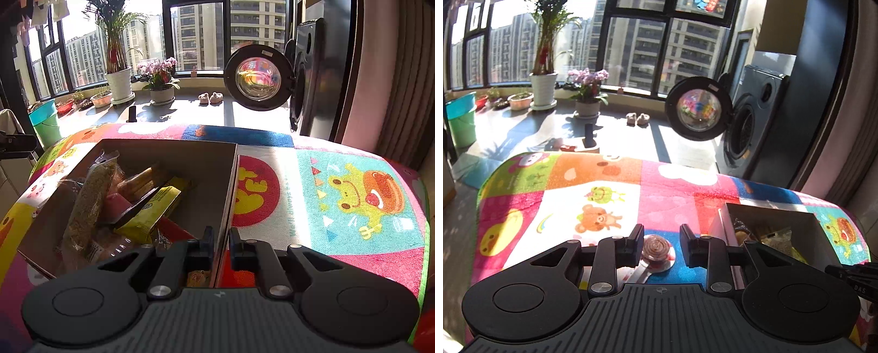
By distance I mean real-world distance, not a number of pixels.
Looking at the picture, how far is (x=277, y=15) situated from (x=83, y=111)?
271.7 centimetres

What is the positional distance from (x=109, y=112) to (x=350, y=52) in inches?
93.91

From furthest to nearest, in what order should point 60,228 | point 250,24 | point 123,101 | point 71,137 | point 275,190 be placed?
point 123,101
point 250,24
point 71,137
point 275,190
point 60,228

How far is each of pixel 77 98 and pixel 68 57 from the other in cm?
85.8

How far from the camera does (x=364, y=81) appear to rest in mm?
348

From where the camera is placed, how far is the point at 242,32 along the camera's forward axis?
5.816 feet

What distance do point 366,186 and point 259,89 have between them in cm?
135.1

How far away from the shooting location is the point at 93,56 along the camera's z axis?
2204 millimetres

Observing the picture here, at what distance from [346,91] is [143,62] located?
2133mm

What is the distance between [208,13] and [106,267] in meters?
2.50

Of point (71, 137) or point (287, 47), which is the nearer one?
point (71, 137)

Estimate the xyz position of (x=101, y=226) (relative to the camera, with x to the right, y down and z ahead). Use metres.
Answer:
(-0.115, 0.040, 0.169)

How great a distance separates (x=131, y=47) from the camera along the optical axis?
6.119 ft

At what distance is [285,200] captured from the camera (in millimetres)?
258

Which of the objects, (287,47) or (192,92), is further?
(192,92)

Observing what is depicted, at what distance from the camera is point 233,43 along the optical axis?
74.05 inches

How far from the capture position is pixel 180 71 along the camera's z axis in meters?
2.17

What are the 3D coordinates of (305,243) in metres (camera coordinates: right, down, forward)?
(0.097, 0.066, 0.210)

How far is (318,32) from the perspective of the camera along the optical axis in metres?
0.58

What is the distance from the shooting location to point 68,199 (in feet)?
0.62

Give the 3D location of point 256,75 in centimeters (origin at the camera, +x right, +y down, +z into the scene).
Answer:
(26.8, -80.8, 132.7)

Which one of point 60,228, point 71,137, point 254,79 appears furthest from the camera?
point 254,79

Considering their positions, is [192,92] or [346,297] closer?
[346,297]
